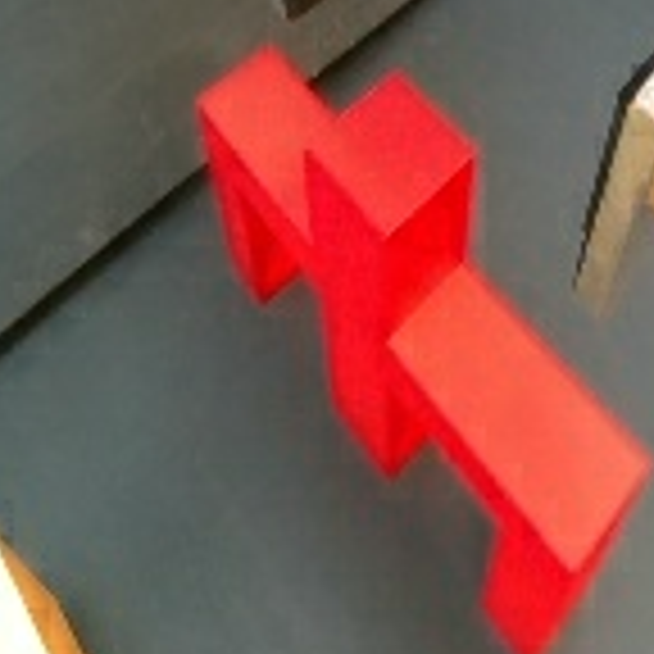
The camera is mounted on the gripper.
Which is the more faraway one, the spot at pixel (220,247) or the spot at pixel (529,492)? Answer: the spot at pixel (220,247)
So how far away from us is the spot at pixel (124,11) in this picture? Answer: 28 centimeters
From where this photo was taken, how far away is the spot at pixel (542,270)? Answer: 27 centimeters
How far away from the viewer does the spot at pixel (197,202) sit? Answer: 30 centimeters
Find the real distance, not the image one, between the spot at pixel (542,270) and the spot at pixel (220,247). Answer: 13 centimeters
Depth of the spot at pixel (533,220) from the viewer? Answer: 28 centimeters
